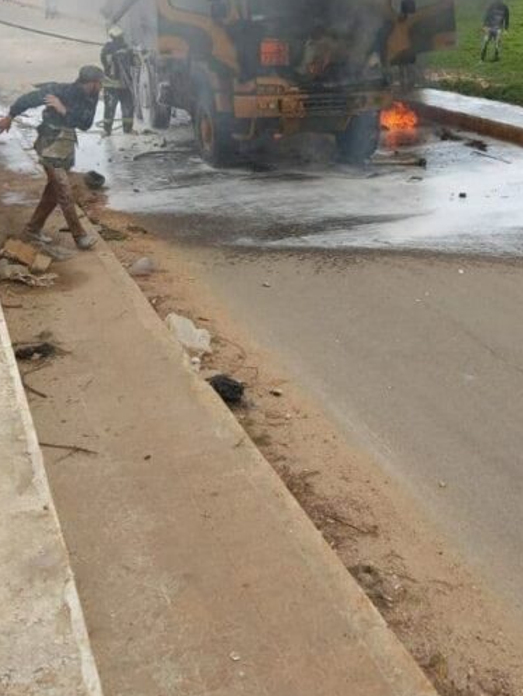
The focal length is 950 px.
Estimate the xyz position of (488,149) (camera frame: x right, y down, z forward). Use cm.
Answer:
(249, -218, 1010)

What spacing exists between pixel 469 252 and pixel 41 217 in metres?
2.94

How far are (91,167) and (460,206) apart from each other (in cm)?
406

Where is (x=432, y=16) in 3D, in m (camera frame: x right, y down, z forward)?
(1.76, -3.43, 9.36)

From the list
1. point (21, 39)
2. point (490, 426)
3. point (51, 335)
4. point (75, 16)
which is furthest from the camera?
point (75, 16)

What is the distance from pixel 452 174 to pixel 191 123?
12.4 feet

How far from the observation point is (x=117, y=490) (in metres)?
3.52

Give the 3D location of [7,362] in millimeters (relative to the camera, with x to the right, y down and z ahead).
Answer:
(-1036, 43, 4064)

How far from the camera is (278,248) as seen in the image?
677 cm

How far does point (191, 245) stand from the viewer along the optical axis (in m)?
7.00

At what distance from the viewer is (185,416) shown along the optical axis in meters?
3.99

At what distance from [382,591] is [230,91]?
660 cm

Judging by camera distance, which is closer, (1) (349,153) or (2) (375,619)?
(2) (375,619)

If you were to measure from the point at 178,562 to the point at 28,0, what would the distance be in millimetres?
39546

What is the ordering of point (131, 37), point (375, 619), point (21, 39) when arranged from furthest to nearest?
point (21, 39), point (131, 37), point (375, 619)

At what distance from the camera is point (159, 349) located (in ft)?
15.4

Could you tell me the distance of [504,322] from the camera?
204 inches

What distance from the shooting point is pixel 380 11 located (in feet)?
30.4

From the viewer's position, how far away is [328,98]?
8.89 metres

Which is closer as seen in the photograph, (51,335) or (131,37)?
(51,335)

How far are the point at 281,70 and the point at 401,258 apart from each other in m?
3.31

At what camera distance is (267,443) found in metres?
4.09

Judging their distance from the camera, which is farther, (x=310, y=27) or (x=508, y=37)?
(x=508, y=37)
